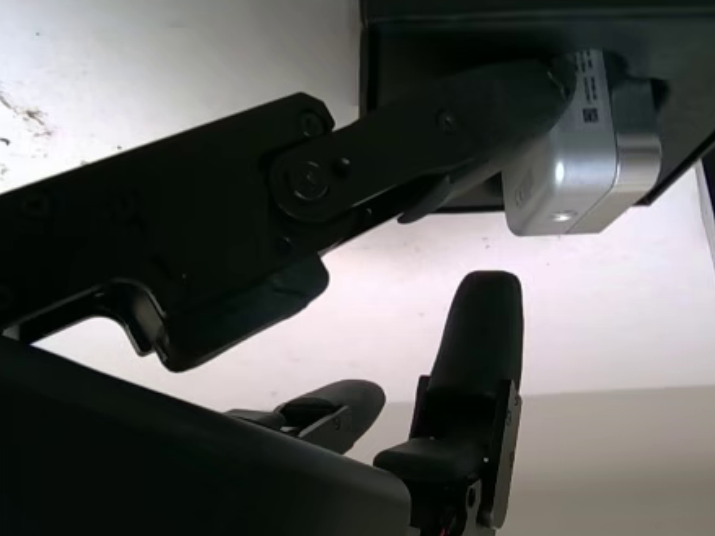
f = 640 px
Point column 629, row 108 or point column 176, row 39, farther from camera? point column 176, row 39
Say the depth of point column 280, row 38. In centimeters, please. 17.0
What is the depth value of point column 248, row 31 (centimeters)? 16.7
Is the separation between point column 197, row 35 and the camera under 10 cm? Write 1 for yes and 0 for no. 0
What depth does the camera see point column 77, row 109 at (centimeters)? 19.7
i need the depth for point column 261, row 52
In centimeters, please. 17.5
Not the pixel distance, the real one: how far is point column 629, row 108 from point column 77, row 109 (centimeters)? 15.5
